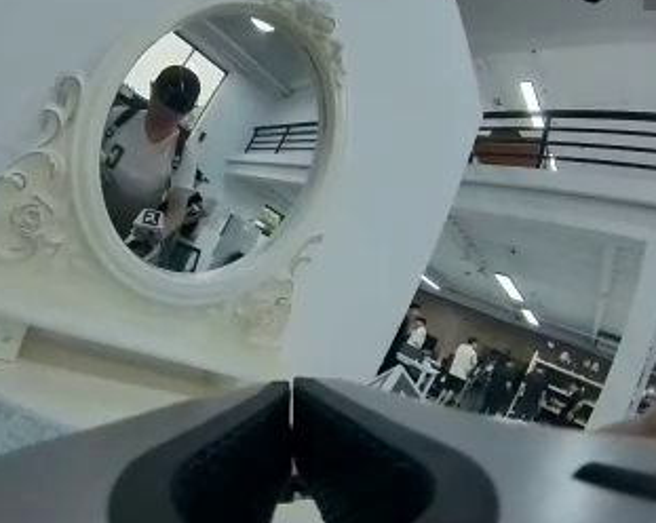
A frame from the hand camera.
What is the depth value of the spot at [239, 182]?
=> 63.2 cm
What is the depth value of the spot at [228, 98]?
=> 56.5 cm
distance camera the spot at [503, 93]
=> 440.9 cm
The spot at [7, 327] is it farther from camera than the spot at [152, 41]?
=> no
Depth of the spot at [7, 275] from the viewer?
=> 35.9 cm
